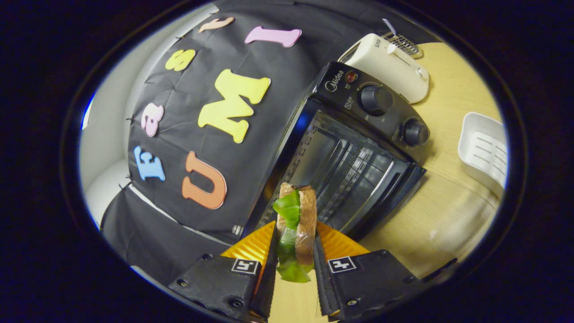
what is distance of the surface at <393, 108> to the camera about 11.0 cm
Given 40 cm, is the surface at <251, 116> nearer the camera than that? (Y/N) N
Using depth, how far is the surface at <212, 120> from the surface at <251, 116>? about 19.6 cm
